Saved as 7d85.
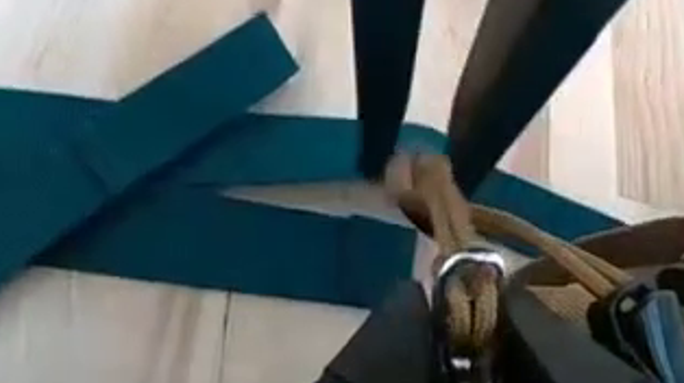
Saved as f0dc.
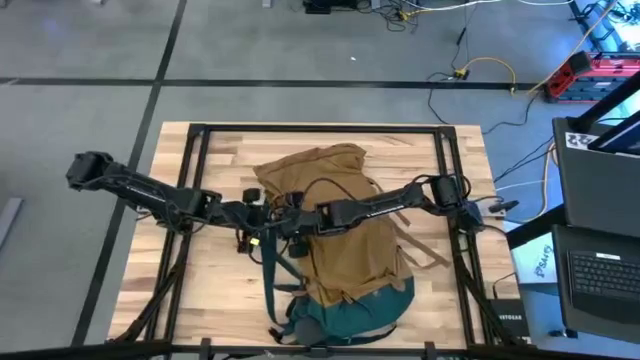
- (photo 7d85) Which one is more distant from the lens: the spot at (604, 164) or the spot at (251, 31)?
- The spot at (604, 164)
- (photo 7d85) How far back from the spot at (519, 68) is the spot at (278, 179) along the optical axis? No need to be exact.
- About 91 mm
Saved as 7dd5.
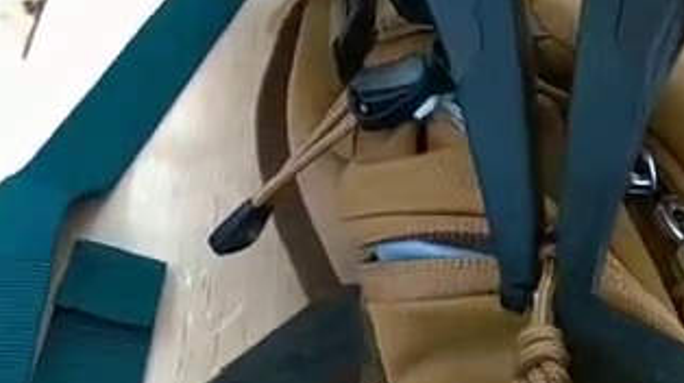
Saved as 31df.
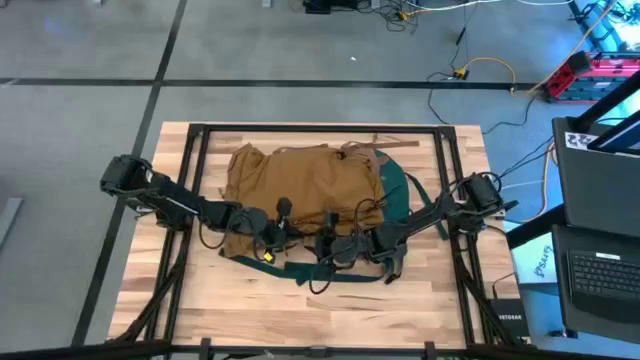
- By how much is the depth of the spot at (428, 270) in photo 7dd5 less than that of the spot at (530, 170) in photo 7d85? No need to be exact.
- 105 mm
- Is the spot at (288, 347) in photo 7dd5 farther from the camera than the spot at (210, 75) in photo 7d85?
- No
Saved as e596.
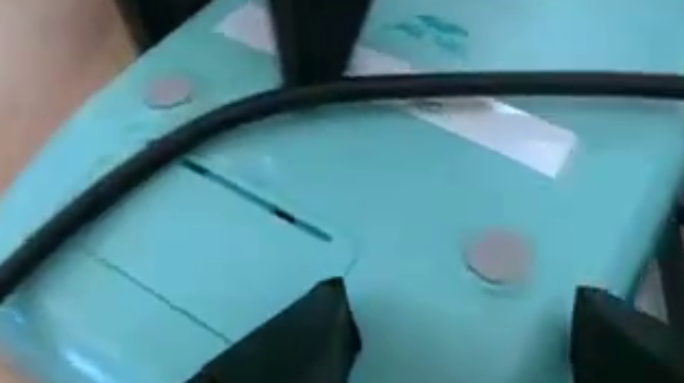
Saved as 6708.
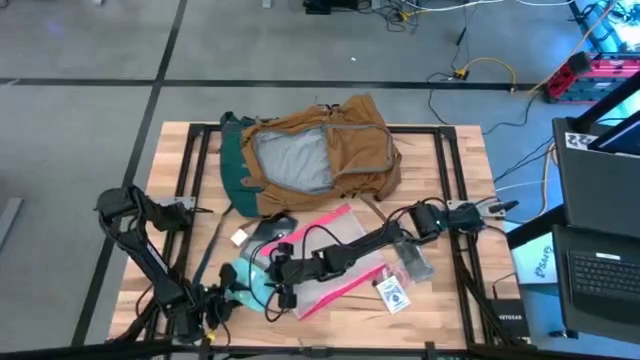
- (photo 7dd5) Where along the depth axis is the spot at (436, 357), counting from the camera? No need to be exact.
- About 133 mm
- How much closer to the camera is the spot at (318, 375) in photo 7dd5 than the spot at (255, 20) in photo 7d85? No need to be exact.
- 144 mm
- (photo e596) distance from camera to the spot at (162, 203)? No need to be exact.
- About 129 mm
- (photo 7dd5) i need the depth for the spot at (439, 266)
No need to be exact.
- About 132 mm
